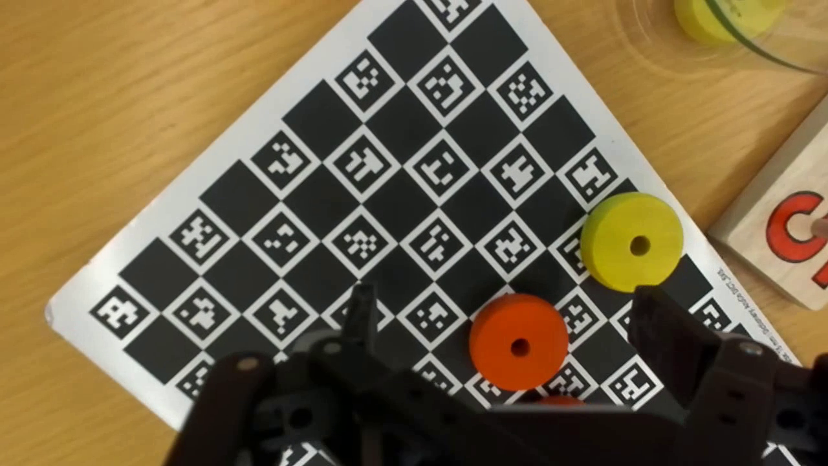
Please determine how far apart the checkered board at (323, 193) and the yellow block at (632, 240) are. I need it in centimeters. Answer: ~11.6 cm
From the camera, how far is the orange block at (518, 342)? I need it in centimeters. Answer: ~18.2 cm
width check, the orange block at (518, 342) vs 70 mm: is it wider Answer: nope
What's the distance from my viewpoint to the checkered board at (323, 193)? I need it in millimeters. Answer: ~169 mm
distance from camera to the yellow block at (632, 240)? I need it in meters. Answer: ~0.178 m
